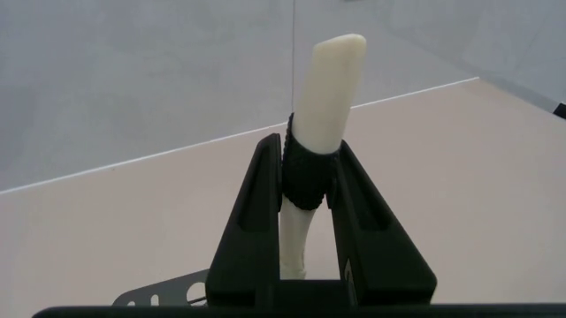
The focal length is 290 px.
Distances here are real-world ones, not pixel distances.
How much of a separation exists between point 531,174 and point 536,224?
12.7 centimetres

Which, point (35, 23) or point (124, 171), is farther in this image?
point (124, 171)

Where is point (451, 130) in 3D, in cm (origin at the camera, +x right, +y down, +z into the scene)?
(36.5, -6.7, 61.4)

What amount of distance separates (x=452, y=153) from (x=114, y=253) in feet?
2.002

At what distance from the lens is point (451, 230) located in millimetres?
428

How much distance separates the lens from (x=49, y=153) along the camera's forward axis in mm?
463

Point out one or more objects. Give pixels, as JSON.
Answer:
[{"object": "rack", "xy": [168, 290]}, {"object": "utensil", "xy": [329, 81]}]

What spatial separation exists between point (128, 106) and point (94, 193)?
0.156 meters

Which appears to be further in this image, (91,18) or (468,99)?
(468,99)

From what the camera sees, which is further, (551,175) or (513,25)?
(513,25)

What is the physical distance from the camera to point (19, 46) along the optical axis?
36.8 cm

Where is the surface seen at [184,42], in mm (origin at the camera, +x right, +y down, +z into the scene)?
(-153, -187, 451)

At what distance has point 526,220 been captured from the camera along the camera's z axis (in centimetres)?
44.9

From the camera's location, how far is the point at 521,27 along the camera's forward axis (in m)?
0.751

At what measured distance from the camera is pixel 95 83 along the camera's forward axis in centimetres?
43.0

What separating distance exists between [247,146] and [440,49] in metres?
0.530

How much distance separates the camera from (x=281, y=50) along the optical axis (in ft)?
1.755

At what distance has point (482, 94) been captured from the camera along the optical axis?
2.342 feet
